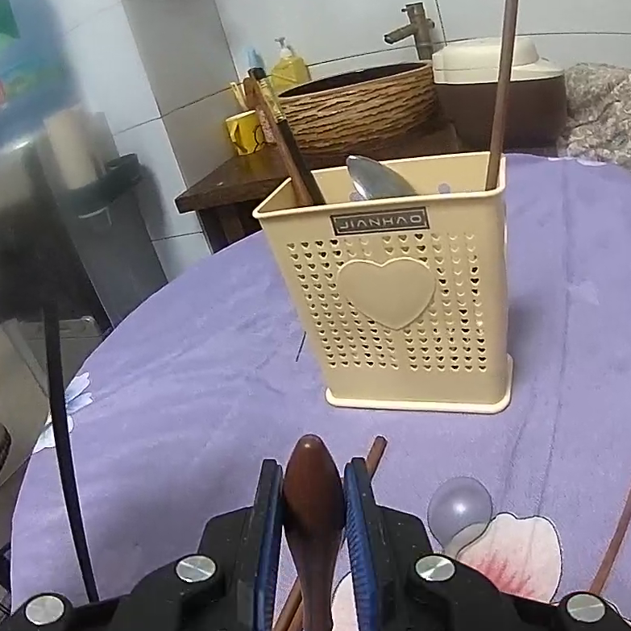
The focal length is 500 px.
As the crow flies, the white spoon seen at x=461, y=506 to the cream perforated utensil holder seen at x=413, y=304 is 4.6 inches.
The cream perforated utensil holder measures 5.1 inches across.
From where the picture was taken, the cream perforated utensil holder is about 11.0 inches away.
